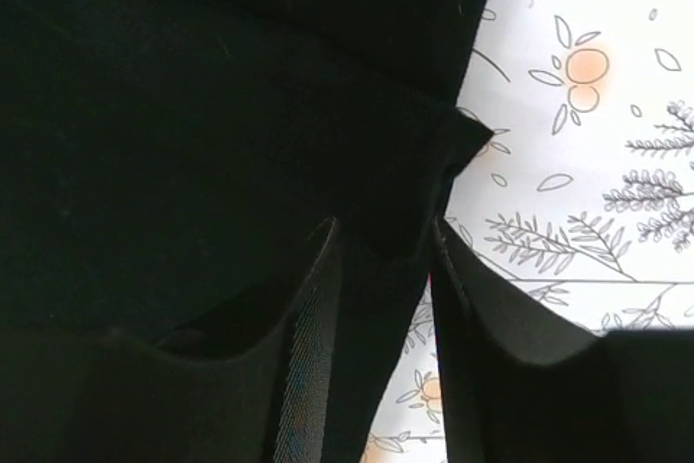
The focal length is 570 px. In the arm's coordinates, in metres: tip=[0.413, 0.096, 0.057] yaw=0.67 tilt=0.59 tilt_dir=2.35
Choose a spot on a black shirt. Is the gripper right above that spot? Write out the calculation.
Black shirt: pixel (216, 23)
Where the gripper would land: (393, 188)
Offset right in the image ≈ -0.054 m
Offset up in the image ≈ 0.051 m
Image right, in the arm's axes = (cos(yaw), sin(yaw)) = (cos(0.67), sin(0.67)) = (0.784, 0.621)
Image up, in the arm's axes = (-sin(yaw), cos(yaw)) = (-0.621, 0.784)
Move = offset right × image right + offset up × image up = -0.054 × (0.784, 0.621) + 0.051 × (-0.621, 0.784) = (-0.074, 0.006) m
Goal = tip + move = (0.413, 0.096) + (-0.074, 0.006) = (0.339, 0.102) m
Distance to move = √((-0.074)² + 0.006²) = 0.074 m
Lined up (within 0.02 m)? 0.074 ≥ 0.02, so no
